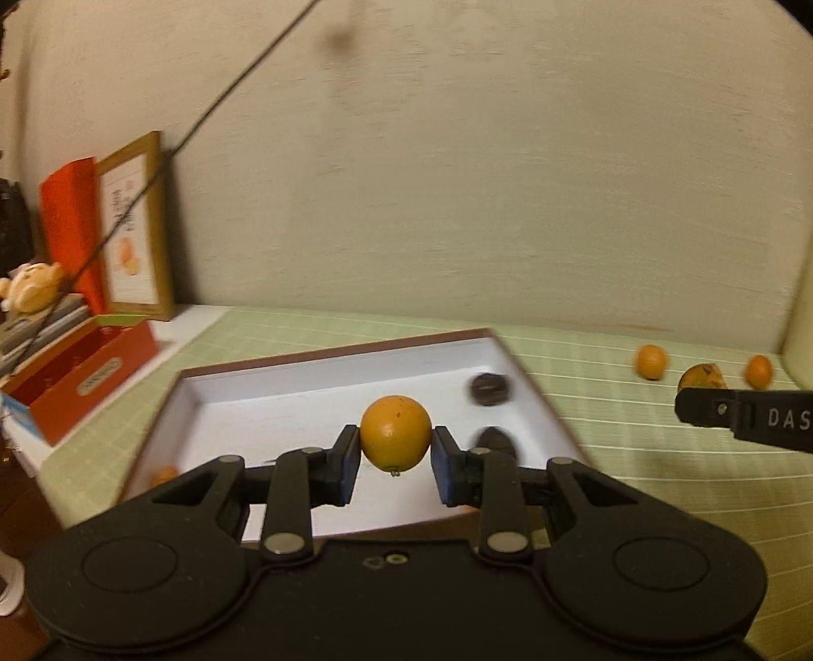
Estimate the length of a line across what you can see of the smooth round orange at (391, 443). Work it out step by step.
Physical span ≈ 3.1 cm
Endpoints: (384, 470), (405, 396)
Span in the image = √((405 - 384)² + (470 - 396)²) = 77 px
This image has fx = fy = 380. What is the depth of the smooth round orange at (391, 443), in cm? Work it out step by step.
Distance from the camera = focal length · physical span / span in the image = 380 · 3.1 / 77 = 15.3 cm
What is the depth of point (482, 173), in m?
0.423
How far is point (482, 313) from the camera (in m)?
0.510
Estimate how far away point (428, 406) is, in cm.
34.9
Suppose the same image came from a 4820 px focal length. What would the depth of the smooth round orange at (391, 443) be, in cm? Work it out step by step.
Distance from the camera = focal length · physical span / span in the image = 4820 · 3.1 / 77 = 194.1 cm
